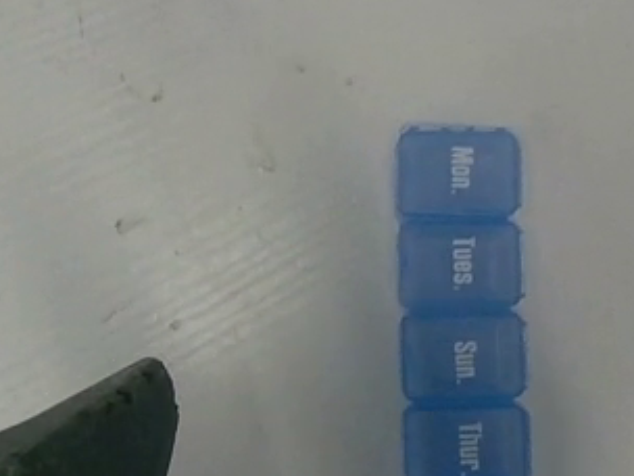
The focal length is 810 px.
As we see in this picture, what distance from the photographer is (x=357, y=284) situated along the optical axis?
0.884ft

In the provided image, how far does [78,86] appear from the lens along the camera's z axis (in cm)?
27.6

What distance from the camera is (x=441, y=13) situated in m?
0.282

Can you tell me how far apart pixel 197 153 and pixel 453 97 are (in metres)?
0.088

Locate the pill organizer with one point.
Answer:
(464,406)

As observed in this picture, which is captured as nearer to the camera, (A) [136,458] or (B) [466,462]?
(A) [136,458]

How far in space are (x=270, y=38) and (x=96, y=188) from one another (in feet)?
0.247

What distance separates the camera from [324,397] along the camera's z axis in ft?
0.868

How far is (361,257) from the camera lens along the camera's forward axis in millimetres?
271

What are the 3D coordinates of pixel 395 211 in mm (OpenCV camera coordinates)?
(27, -9, 273)

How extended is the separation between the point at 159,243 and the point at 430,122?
0.322 feet

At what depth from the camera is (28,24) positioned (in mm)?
279

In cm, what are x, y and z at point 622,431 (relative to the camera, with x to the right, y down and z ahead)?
(10.4, 6.6, 26.4)

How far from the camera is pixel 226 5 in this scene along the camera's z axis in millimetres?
281

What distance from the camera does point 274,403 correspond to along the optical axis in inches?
10.40

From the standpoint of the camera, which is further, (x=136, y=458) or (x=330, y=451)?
(x=330, y=451)

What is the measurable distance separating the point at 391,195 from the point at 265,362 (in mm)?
69
